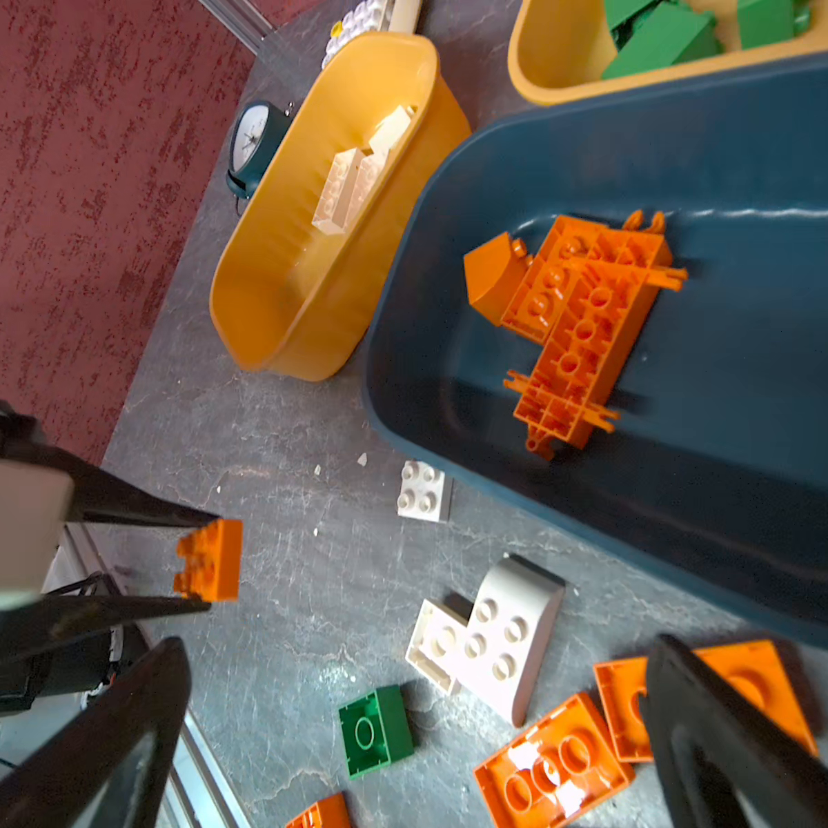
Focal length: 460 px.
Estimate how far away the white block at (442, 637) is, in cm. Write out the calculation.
Actual size ≈ 3.6 cm
Opposite edges: (428, 679), (452, 611)
Size in pixels = sqrt((452 - 428)^2 + (679 - 611)^2) = 72 px
Distance from the camera = focal length * actual size / size in pixels = 460 * 3.6 / 72 = 23.0 cm
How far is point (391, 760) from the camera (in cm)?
23.1
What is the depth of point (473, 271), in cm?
26.3
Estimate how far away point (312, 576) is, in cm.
33.3
